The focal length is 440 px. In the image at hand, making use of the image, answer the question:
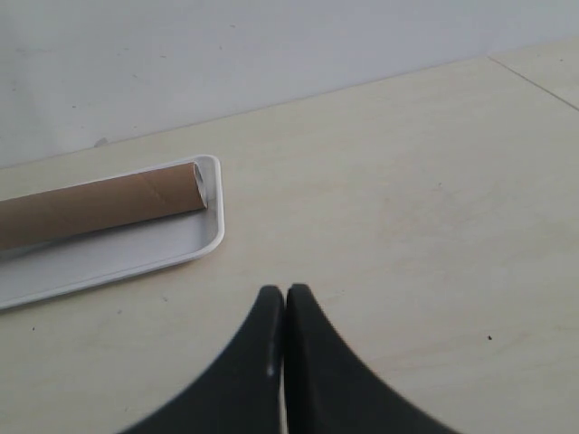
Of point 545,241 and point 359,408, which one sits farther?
point 545,241

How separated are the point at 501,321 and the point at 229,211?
0.928 feet

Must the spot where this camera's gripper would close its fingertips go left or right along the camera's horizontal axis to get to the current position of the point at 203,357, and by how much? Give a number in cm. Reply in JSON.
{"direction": "left", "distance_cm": 6.3}

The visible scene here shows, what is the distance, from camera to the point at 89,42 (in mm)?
601

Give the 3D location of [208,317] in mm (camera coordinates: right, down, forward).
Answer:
(-65, 98, 367)

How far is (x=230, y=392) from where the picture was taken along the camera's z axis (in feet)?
0.23

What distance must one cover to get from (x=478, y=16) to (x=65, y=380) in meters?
0.69

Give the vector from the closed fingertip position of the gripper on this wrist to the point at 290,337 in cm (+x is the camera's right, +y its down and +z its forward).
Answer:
(0.1, -0.3, -2.6)

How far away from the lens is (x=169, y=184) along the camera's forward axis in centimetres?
45.3

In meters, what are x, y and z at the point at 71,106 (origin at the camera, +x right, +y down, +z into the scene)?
(-0.313, -0.134, 0.649)

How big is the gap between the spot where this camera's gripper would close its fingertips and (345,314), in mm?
234

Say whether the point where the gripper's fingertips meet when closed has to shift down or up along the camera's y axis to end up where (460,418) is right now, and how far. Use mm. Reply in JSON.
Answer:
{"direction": "down", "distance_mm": 98}

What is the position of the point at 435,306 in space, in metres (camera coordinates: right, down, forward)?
(0.110, 0.081, 0.334)

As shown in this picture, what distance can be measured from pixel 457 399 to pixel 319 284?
13.4 centimetres

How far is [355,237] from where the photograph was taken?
0.41 metres

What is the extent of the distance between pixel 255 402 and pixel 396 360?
26.3 centimetres

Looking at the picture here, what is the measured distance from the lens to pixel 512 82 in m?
0.61

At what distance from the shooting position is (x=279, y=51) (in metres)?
0.65

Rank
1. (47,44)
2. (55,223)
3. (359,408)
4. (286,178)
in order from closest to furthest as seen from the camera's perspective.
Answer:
(359,408) < (55,223) < (286,178) < (47,44)

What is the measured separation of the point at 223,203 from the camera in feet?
1.54

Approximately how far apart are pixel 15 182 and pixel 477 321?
0.63m

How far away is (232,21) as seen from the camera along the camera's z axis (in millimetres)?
614

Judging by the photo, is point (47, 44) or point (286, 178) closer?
point (286, 178)

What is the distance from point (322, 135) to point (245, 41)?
0.585 feet

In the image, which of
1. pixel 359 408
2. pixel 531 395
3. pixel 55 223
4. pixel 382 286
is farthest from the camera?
pixel 55 223

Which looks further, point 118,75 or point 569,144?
point 118,75

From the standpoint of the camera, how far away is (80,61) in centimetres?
61.3
